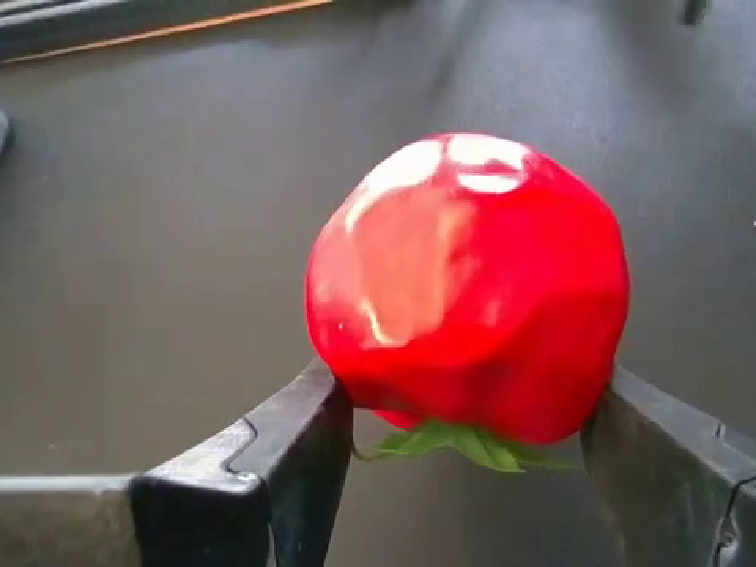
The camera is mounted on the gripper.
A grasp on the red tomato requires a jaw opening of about 5.6 centimeters.
